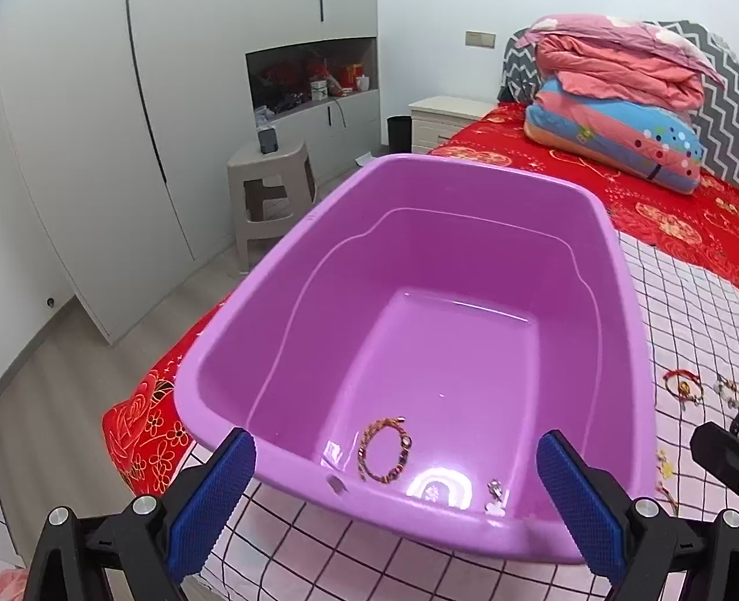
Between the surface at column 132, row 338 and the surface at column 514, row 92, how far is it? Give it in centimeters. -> Approximately 206.5 cm
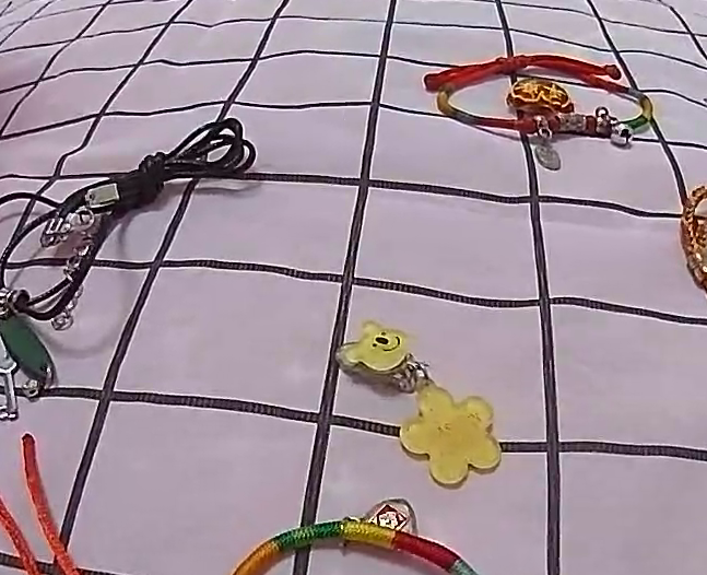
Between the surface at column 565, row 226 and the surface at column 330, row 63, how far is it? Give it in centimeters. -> Approximately 11.0 cm
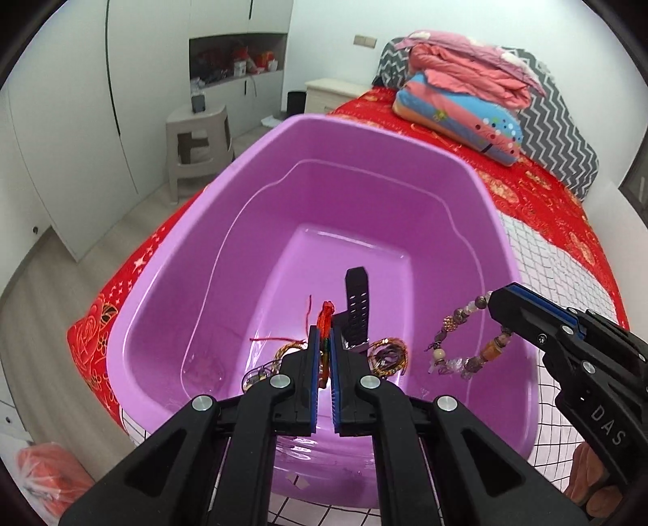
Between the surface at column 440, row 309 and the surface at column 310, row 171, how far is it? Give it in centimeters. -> Approximately 24.9 cm
